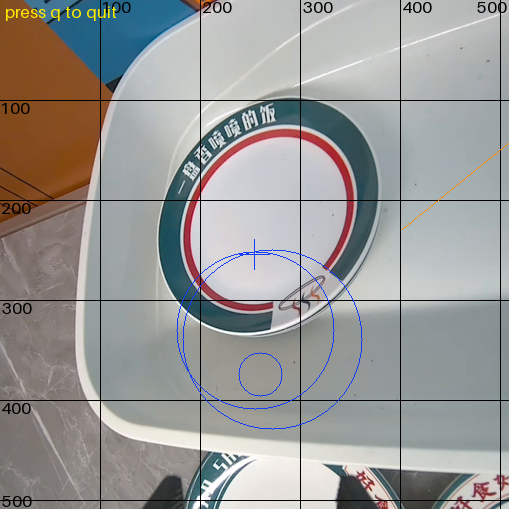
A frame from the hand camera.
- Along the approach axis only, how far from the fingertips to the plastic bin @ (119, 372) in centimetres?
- 15.6 cm
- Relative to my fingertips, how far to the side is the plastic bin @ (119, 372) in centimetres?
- left by 10.6 cm
